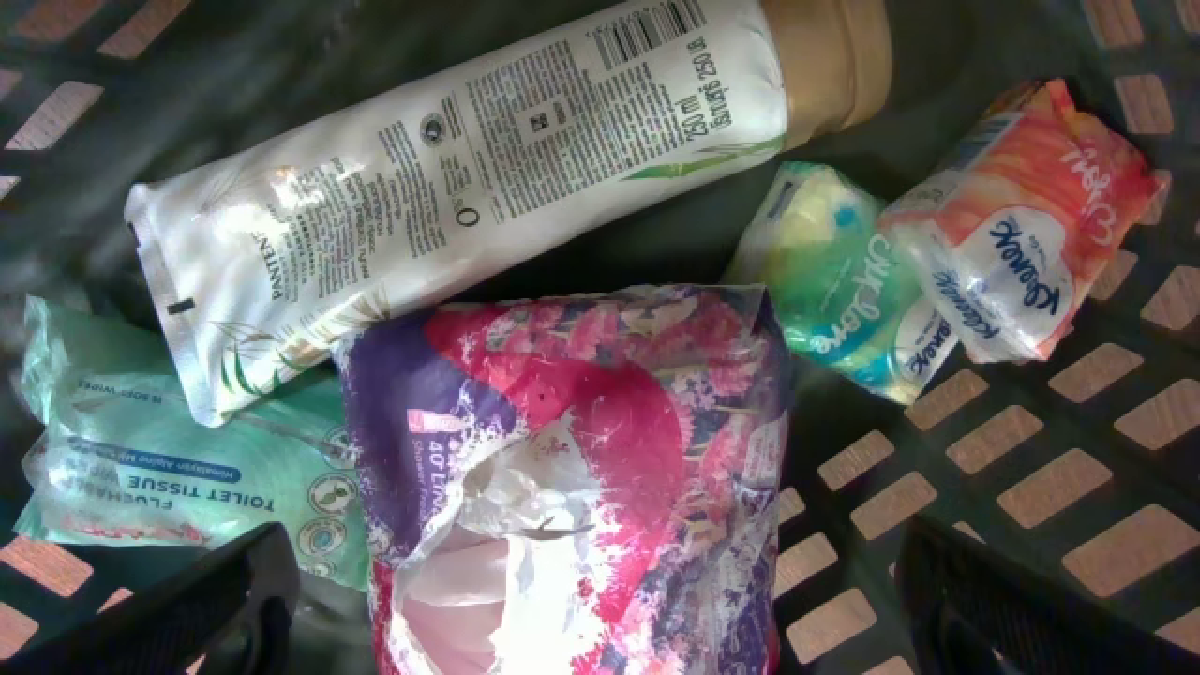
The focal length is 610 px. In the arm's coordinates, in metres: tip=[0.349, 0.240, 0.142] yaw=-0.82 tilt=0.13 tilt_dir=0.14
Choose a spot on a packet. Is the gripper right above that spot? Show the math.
Packet: at (143, 479)
Going straight down, the gripper lands at: (574, 311)
Error right in the image ~ -0.129 m
Error up in the image ~ -0.036 m
Image right, in the arm's axes = (cos(yaw), sin(yaw)) = (cos(-0.82), sin(-0.82)) = (0.682, -0.731)
Image up, in the arm's axes = (-sin(yaw), cos(yaw)) = (0.731, 0.682)
Move = error right * image right + error up * image up = -0.129 * (0.682, -0.731) + (-0.036) * (0.731, 0.682) = (-0.114, 0.070) m
Goal = tip + move = (0.349, 0.240) + (-0.114, 0.070) = (0.235, 0.310) m
Length of the move = sqrt((-0.114)**2 + 0.070**2) = 0.134 m
Lined up (within 0.02 m)? 0.134 >= 0.02, so no
